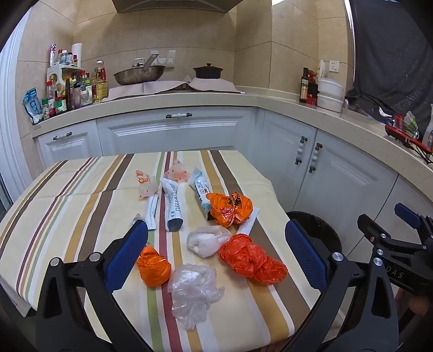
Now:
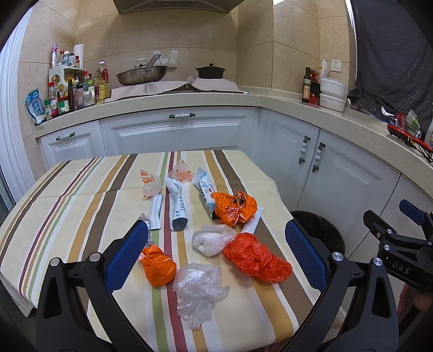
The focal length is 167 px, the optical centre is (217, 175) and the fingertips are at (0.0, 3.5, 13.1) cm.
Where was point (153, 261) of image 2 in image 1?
[148, 262]
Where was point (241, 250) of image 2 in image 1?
[236, 251]
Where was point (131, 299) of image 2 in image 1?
[127, 299]
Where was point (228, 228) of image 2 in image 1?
[223, 229]
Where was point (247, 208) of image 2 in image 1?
[243, 209]
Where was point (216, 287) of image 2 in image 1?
[211, 288]
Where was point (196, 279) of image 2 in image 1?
[190, 280]
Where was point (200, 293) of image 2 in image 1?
[195, 295]
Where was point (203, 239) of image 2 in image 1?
[198, 240]
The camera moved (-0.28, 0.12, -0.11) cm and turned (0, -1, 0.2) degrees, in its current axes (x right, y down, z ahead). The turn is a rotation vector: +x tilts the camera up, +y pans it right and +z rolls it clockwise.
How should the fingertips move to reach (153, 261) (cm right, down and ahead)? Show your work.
In image 1: (148, 262)
Lens distortion: too large to triangulate
Estimated depth ≈ 17.1 cm
Right of the camera ≈ -7.7 cm
Down from the camera ≈ 10.5 cm
From the fingertips = (right, down, depth) - fingertips = (-7.7, 10.5, 17.1) - (0.0, 3.5, 13.1) = (-7.7, 7.0, 4.0) cm
Between the fingers? no
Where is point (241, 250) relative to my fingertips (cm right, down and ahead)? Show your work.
In image 1: (236, 251)
Lens distortion: small
With the camera's turn undone = (236, 251) rotated by (0, 1, -0.2) degrees = (239, 251)
Parallax in x = 239 - 241 = -2 px, too small to triangulate
Estimated depth ≈ 17.9 cm
Right of the camera ≈ 2.8 cm
Down from the camera ≈ 8.8 cm
From the fingertips = (right, down, depth) - fingertips = (2.8, 8.8, 17.9) - (0.0, 3.5, 13.1) = (2.8, 5.3, 4.8) cm
Between the fingers? no
